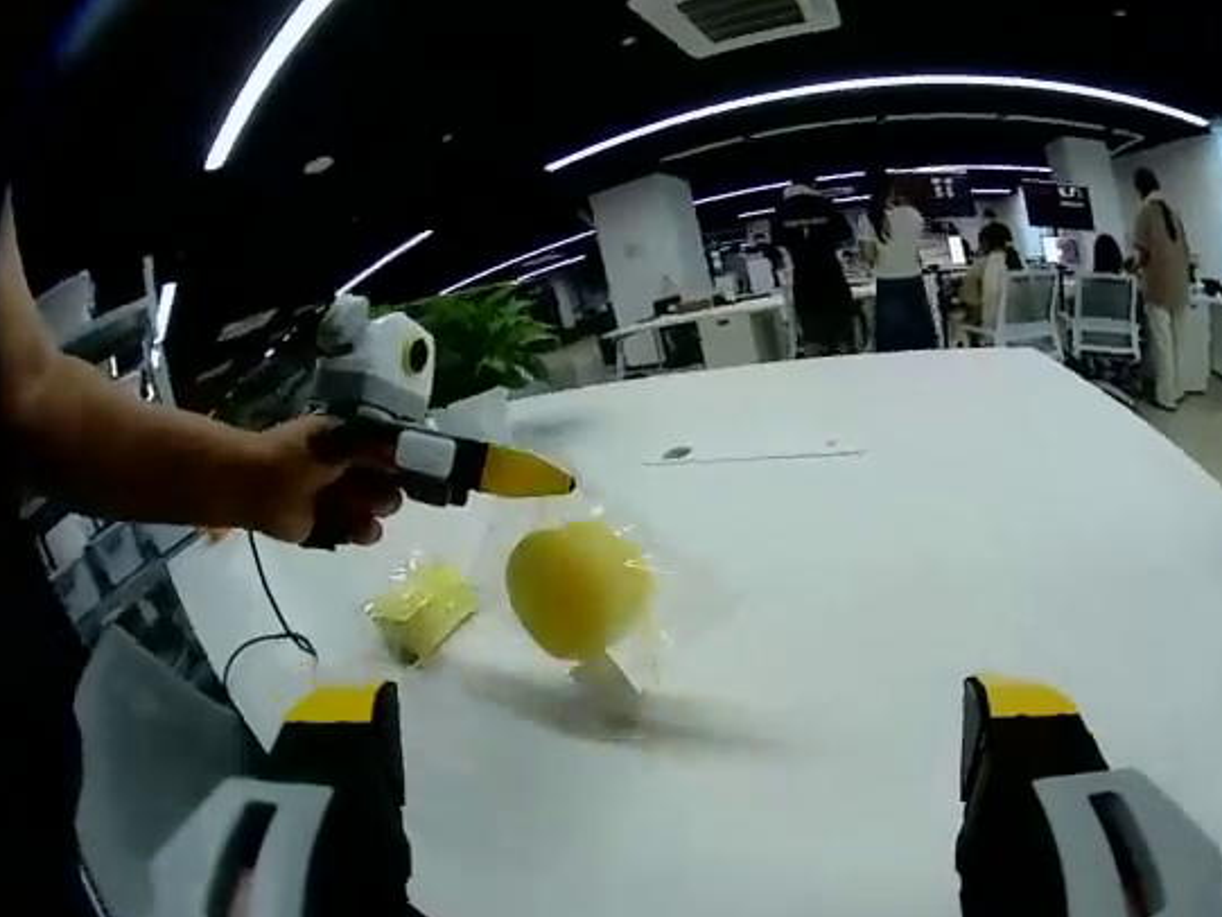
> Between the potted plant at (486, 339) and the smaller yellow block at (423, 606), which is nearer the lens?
The smaller yellow block
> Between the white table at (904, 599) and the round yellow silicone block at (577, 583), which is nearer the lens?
The round yellow silicone block
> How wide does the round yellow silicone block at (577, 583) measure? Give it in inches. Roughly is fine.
3 inches
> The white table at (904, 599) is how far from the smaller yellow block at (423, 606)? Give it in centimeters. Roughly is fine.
38 centimeters
